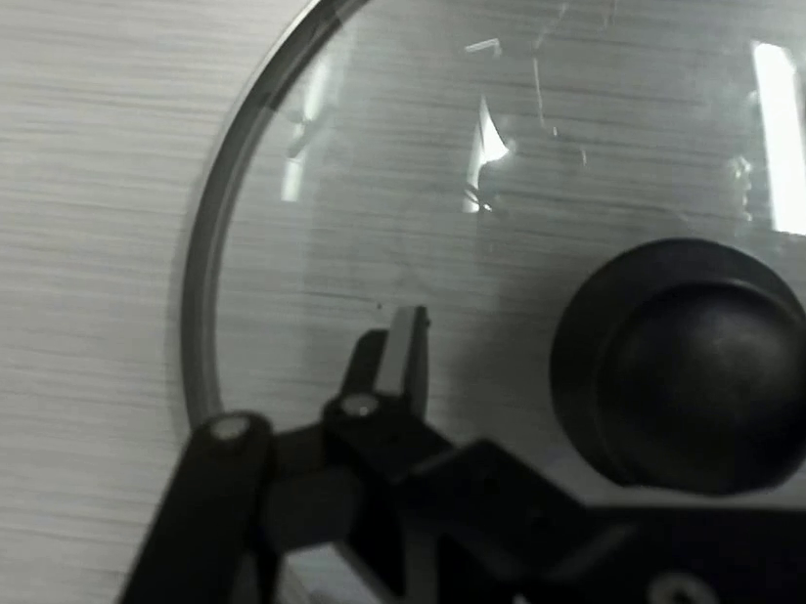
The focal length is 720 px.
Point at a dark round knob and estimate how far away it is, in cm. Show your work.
Position in the image: (682, 361)
Edge pixels: (671, 241), (697, 491)
Size in pixels = √((697 - 671)² + (491 - 241)²) = 251 px
True size ≈ 5.3 cm
Depth = focal length · true size / size in pixels = 720 · 5.3 / 251 = 15.2 cm
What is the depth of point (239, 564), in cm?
8.4
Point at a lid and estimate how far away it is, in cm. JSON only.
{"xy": [582, 79], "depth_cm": 19.0}
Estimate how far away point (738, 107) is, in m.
0.19
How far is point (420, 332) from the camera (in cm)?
14.4
